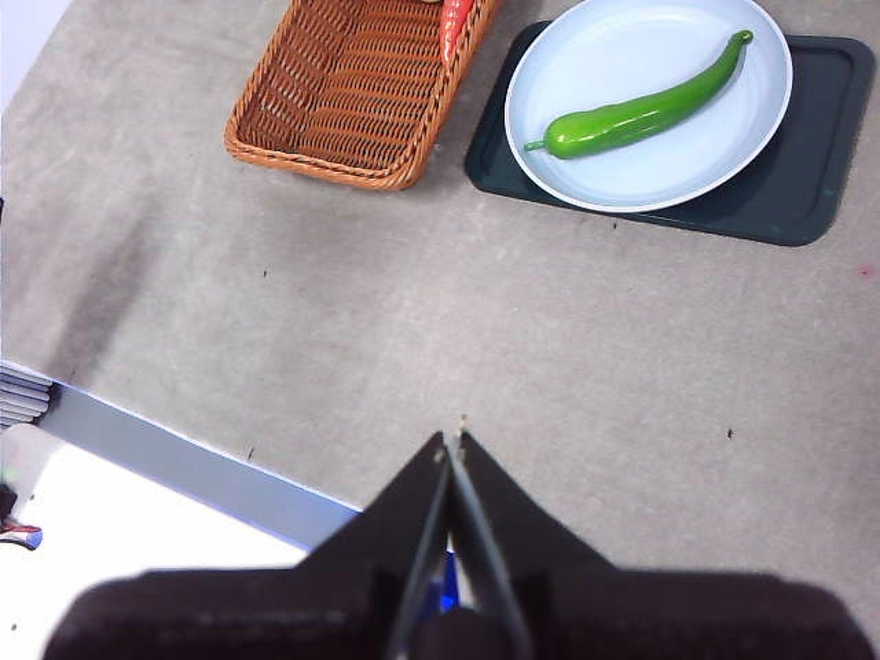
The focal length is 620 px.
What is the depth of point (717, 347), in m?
0.401
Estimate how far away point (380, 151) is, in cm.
52.7
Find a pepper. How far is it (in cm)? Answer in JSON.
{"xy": [637, 113], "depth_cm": 43.8}
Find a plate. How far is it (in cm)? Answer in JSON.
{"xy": [605, 54], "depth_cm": 49.6}
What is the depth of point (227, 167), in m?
0.597
